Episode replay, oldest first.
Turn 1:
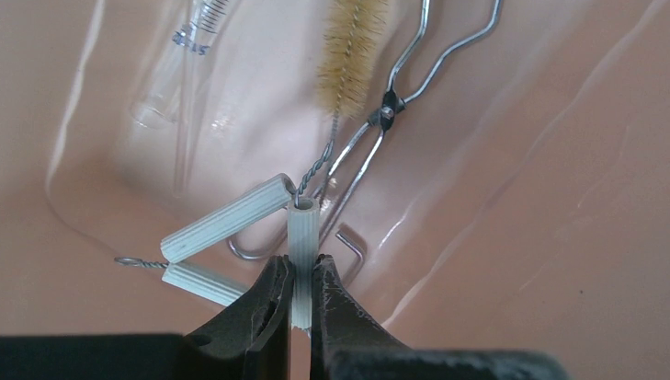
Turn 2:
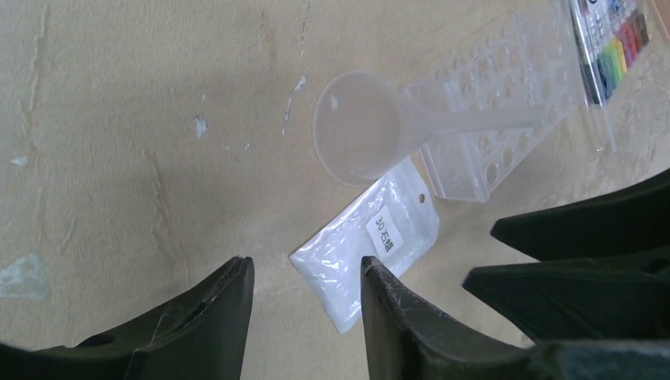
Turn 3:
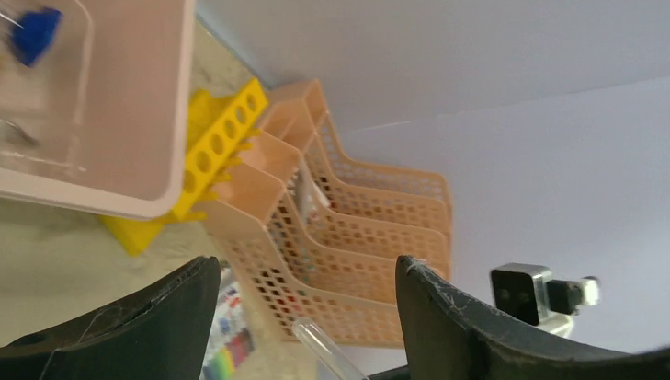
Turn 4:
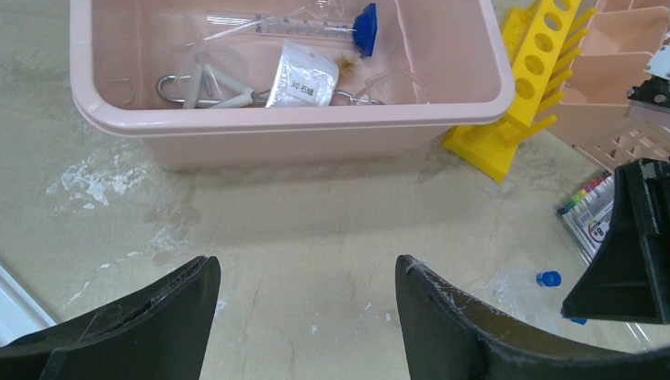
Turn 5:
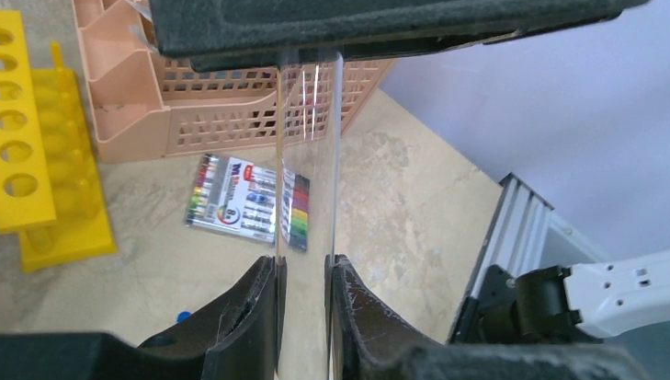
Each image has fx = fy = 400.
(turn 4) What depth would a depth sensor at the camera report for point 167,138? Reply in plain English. It's roughly 0.252 metres from the lens.
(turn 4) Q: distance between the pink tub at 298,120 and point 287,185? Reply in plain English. ~0.146 metres
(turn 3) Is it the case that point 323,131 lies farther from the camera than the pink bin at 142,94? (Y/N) Y
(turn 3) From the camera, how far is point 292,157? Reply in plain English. It's 0.594 metres away.
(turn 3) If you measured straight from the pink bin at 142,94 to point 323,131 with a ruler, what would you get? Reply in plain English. Close to 0.468 metres.
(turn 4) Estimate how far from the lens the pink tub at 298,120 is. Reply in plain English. 0.238 metres or so.
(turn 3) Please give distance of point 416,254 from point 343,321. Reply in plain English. Close to 0.189 metres.
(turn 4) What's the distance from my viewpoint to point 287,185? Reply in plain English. Somewhere near 0.377 metres.
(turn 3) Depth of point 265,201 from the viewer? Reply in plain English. 0.528 metres, roughly.
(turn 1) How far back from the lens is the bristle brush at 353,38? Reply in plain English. About 0.181 metres from the camera.
